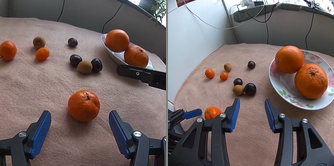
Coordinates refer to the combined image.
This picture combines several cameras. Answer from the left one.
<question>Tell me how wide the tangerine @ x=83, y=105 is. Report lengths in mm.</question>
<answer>40 mm</answer>
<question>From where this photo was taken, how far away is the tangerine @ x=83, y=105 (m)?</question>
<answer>0.12 m</answer>
